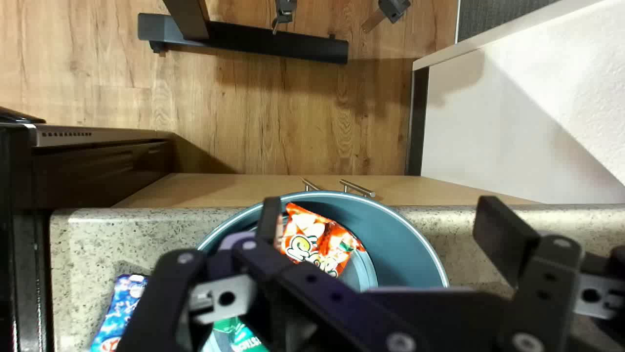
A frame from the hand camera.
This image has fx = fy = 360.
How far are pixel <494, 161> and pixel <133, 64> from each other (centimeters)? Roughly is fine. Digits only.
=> 113
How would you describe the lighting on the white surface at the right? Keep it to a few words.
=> Bright, with a shadow across it
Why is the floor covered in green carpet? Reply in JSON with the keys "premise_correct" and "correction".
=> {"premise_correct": false, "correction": "The main floor isn't green carpet; it has a light brown wood look."}
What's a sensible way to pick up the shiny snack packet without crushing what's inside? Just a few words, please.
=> Pinch its edge gently
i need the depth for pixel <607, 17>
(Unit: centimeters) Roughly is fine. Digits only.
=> 63
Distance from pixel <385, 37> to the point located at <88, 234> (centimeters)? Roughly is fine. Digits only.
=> 121
